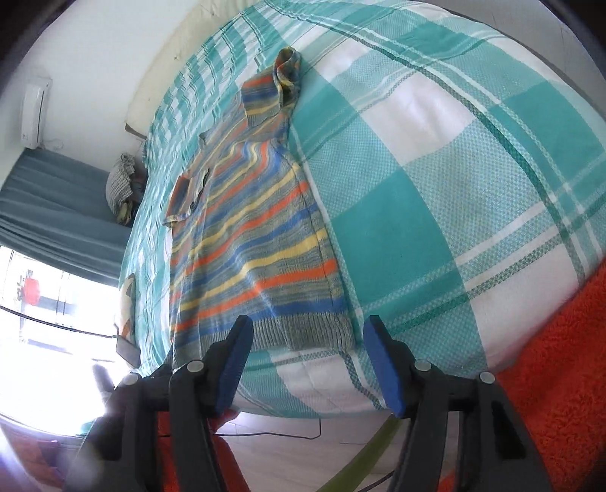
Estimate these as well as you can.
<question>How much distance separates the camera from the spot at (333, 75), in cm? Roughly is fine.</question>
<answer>About 22 centimeters</answer>
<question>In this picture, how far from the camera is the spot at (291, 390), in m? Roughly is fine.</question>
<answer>About 0.20 meters</answer>
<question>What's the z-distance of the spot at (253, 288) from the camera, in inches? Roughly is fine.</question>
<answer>About 9 inches</answer>
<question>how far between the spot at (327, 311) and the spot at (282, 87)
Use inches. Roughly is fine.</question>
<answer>About 11 inches</answer>
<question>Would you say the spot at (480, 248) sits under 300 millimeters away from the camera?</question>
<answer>Yep</answer>
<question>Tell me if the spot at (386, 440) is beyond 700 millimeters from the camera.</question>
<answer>Nope</answer>
